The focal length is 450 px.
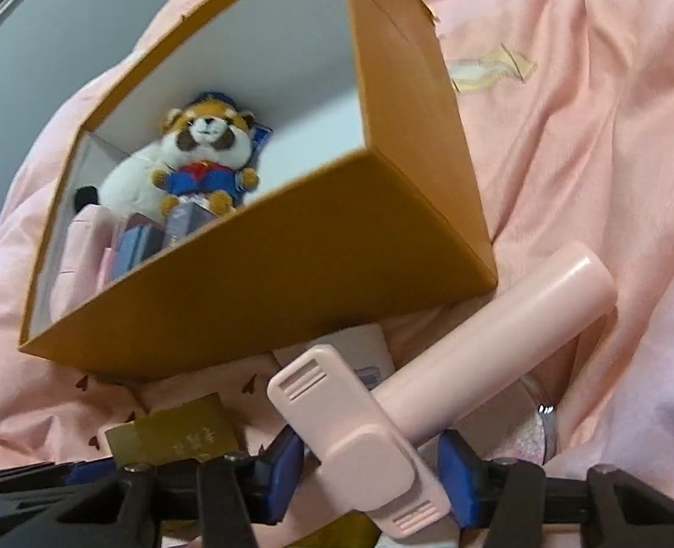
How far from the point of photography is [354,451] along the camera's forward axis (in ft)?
0.384

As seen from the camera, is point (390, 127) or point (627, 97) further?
point (627, 97)

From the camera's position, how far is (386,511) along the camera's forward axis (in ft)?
0.387

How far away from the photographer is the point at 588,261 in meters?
0.121

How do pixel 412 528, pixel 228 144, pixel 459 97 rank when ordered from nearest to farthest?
pixel 412 528, pixel 459 97, pixel 228 144

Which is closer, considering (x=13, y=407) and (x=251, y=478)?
(x=251, y=478)

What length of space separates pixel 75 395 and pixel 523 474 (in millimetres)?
335

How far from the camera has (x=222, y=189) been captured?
12.37 inches

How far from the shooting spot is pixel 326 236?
156 mm

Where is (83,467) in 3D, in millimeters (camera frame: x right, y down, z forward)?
(-139, 97, 200)

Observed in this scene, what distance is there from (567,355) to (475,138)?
0.436 ft

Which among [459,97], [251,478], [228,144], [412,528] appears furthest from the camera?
[228,144]

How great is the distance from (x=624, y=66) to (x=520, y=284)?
15.8cm

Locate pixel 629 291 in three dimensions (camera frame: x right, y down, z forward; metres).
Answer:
(0.104, 0.003, 0.138)

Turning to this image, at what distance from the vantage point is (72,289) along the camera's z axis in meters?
0.283

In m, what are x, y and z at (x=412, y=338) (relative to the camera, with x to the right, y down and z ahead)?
(0.037, 0.032, 0.221)

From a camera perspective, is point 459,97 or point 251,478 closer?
point 251,478

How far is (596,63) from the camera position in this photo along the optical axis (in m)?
0.208

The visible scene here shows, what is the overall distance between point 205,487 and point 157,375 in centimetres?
25.9

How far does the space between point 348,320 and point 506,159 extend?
0.117 metres

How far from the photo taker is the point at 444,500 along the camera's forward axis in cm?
11.5

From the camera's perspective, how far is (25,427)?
262mm

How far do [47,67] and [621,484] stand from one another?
5.575ft
